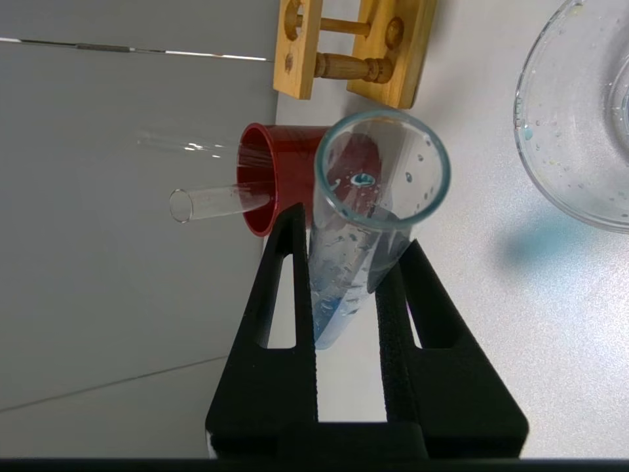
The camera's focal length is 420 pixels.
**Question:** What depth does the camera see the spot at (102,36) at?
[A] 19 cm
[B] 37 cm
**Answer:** [B]

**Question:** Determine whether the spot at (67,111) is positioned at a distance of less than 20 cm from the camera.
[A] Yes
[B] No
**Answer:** [B]

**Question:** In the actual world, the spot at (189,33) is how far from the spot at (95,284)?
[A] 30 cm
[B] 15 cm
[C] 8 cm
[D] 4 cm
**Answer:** [A]

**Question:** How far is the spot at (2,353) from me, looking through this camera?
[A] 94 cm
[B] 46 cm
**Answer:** [B]

